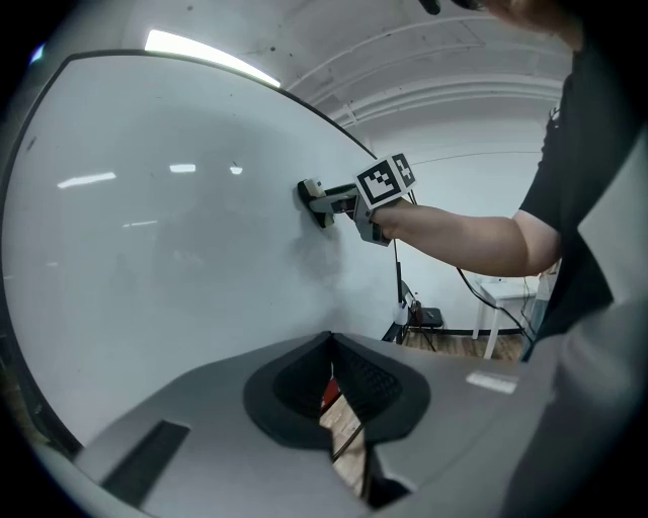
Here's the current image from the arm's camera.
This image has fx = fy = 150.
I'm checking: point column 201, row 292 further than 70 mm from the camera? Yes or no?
Yes

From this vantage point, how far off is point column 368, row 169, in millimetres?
It's about 207 mm away.

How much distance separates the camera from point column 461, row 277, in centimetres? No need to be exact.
It's about 142 cm away.

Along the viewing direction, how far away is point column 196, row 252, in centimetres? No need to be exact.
Depth: 18 cm.

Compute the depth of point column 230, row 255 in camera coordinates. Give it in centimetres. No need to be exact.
About 21 cm.

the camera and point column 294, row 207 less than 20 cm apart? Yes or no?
No

